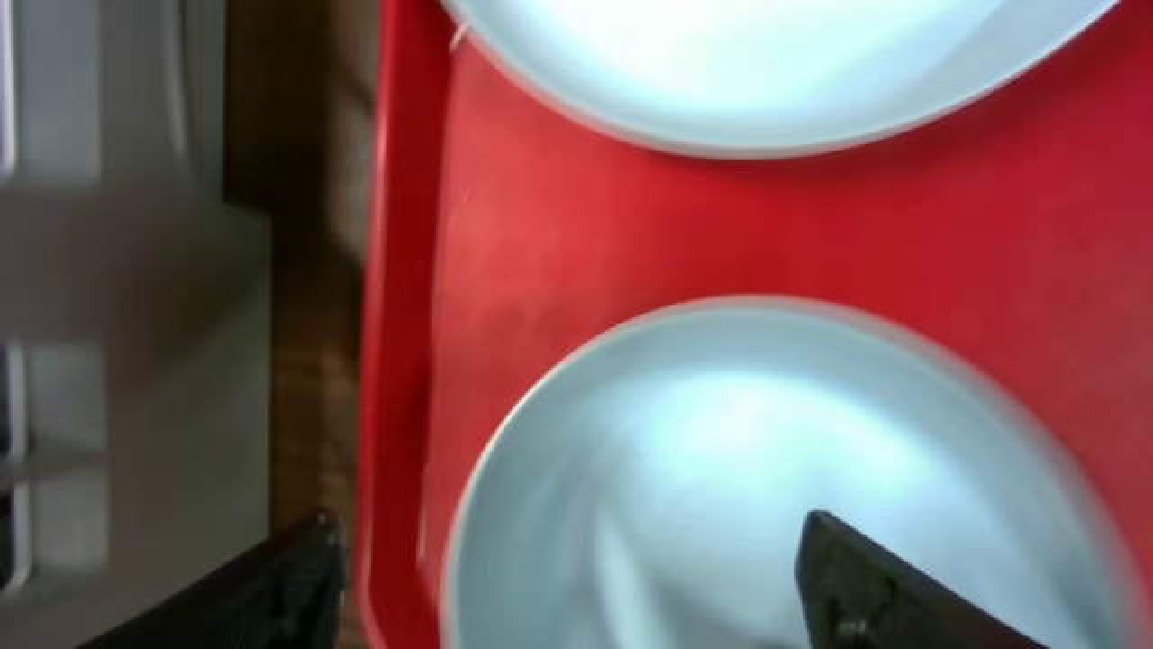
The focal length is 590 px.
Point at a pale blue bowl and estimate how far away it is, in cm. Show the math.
Location: (757, 471)
Endpoints: (474, 473), (1074, 473)
Size in pixels = 1074 - 474 = 600 px
Actual size ≈ 14.9 cm
Distance = focal length × actual size / size in pixels = 590 × 14.9 / 600 = 14.7 cm
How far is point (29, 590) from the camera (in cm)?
13.3
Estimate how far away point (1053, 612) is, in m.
0.137
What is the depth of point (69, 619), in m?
0.141
